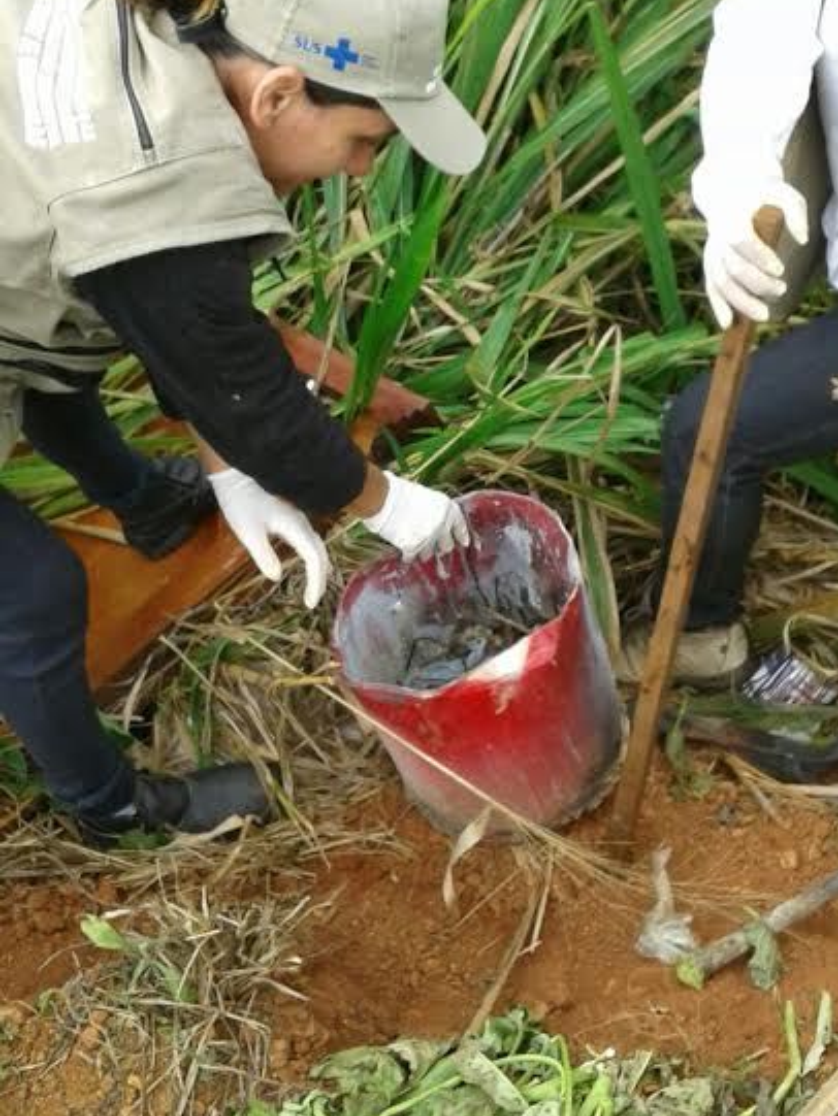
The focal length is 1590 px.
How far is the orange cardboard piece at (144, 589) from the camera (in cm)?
216.0
